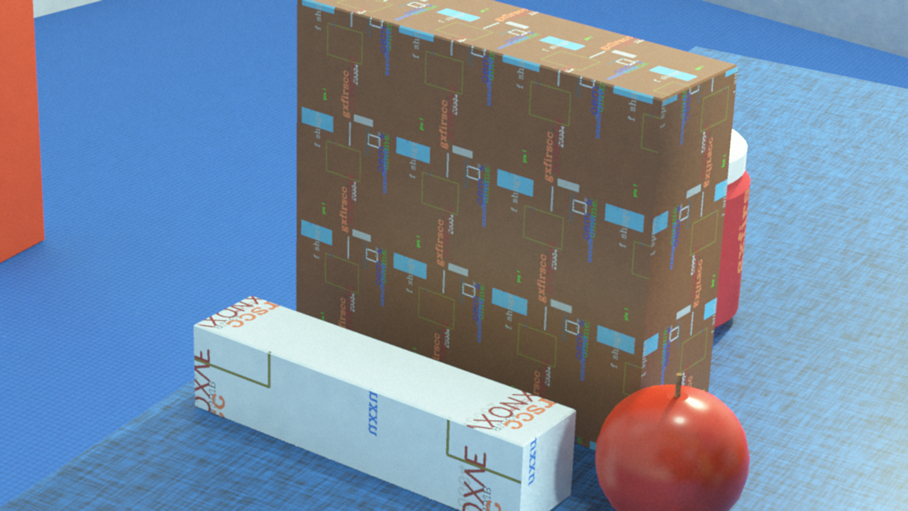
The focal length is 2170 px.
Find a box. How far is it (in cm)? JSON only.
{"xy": [384, 409], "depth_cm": 94.4}
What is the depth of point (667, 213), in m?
0.936
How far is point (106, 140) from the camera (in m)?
3.852
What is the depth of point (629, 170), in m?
0.927
